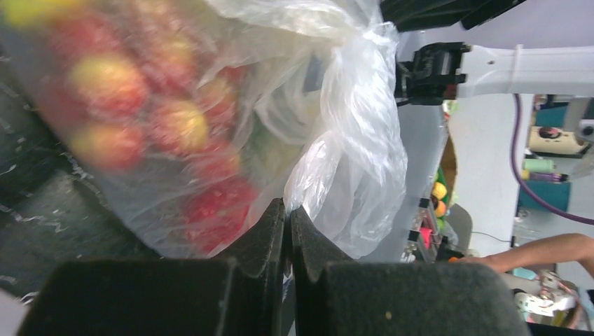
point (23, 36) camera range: 172 millimeters
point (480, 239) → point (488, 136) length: 960 millimeters
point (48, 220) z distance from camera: 203 millimeters
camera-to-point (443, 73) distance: 446 millimeters
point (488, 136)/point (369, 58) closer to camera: Point (369, 58)
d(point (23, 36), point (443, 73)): 473 millimeters
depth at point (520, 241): 2171 millimeters
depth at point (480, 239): 2178 millimeters
